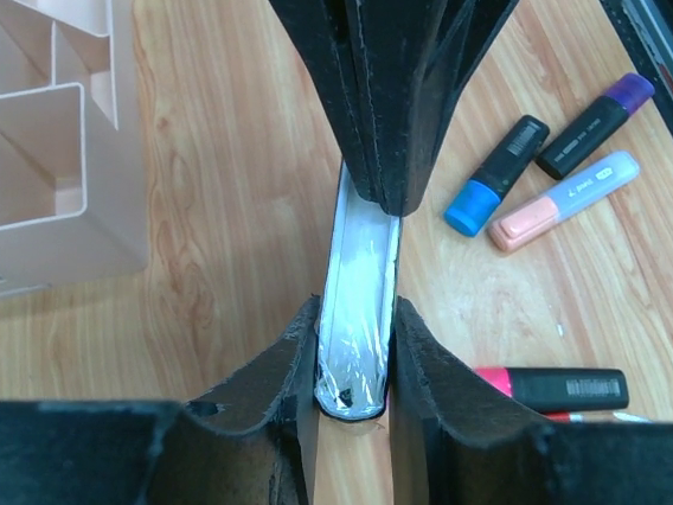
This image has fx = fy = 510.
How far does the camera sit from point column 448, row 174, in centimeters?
36.6

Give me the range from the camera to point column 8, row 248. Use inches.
11.2

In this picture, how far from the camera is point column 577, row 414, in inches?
11.8

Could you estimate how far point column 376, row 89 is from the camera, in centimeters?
8.4

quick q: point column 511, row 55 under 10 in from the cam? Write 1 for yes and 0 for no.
0

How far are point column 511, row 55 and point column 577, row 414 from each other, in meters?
0.274

